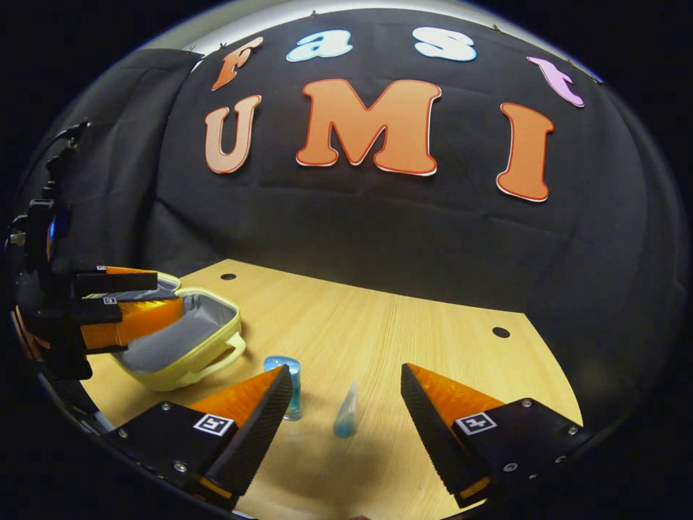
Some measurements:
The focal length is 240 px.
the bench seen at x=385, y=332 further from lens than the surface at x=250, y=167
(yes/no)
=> no
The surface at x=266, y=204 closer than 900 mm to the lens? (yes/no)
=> yes
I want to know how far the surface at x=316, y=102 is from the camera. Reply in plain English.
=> Depth: 486 mm.
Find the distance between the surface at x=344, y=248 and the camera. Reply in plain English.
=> Looks like 651 mm.
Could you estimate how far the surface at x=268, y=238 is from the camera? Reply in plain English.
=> 716 mm or so.
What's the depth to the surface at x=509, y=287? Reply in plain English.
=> Its depth is about 539 mm.
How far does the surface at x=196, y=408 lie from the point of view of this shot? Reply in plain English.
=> Roughly 73 mm.
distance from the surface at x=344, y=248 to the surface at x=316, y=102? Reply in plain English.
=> roughly 484 mm
